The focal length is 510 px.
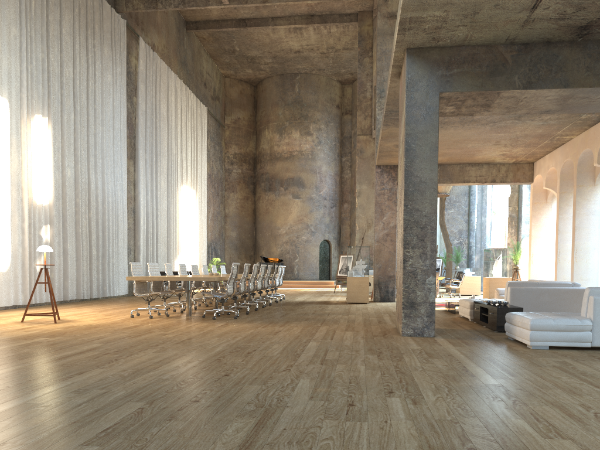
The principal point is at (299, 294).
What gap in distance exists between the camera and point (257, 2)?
1529cm

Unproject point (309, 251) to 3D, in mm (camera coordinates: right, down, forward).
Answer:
(501, -2403, 28410)

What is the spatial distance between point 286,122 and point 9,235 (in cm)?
1978

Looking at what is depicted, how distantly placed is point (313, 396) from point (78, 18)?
14.0 m

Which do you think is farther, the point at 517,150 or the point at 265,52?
the point at 265,52

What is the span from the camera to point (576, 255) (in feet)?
37.1

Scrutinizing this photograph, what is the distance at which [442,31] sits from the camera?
637 cm

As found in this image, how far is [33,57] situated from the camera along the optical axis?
11628 millimetres

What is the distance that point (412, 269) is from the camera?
22.9 feet

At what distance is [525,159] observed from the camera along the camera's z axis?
13.5 metres

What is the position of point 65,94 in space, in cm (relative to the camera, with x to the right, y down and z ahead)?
(-586, -500, 1286)

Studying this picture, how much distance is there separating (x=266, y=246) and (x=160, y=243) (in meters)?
10.4

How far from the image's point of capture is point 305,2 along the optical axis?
49.8ft

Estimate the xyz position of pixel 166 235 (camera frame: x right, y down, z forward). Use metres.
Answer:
(-5.13, -2.26, 19.80)

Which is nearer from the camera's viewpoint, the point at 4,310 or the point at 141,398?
the point at 141,398

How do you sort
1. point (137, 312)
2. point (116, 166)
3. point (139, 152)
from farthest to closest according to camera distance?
point (139, 152)
point (116, 166)
point (137, 312)

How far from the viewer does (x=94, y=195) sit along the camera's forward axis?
14.4 metres

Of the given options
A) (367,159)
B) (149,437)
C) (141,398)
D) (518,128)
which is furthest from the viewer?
(367,159)

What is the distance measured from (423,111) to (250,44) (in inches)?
800

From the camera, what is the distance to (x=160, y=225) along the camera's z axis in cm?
1921

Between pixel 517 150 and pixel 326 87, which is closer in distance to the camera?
pixel 517 150

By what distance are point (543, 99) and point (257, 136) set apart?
24208mm

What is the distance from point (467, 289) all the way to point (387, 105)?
10972 millimetres
